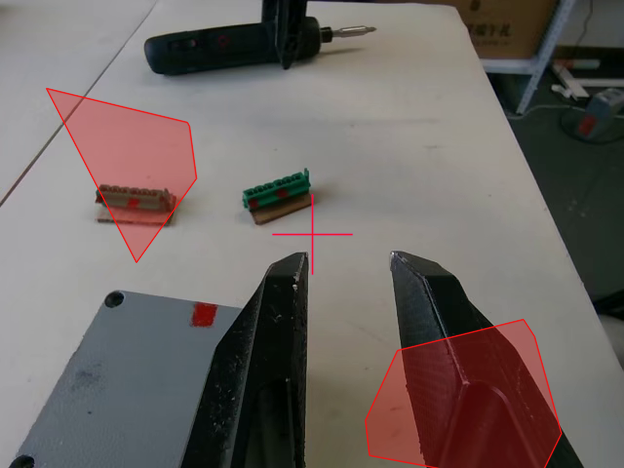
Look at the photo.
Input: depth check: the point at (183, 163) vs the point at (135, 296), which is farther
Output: The point at (183, 163) is deeper.
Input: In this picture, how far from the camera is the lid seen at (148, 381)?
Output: Its depth is about 5.4 inches.
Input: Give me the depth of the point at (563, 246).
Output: It's 10.1 inches away.
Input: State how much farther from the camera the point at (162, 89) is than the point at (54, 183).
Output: About 3.4 inches.
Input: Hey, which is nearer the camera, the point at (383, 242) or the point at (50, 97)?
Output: The closer one is the point at (383, 242).
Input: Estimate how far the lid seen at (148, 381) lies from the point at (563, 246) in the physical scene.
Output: Close to 10.4 inches.
